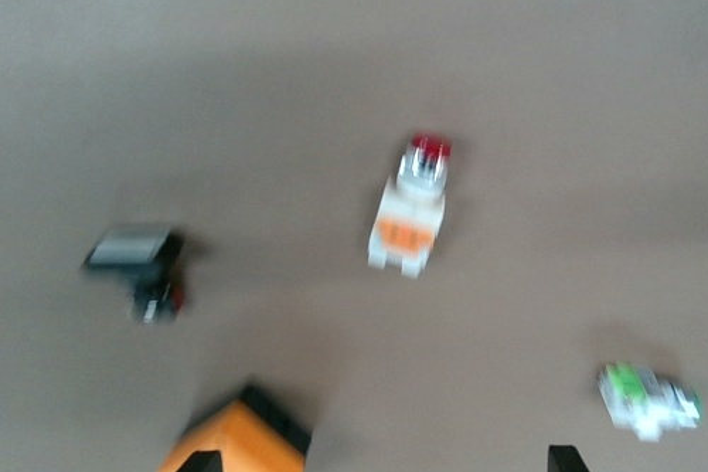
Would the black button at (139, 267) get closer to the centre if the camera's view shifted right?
no
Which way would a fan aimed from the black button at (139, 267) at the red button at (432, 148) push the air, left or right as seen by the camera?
right
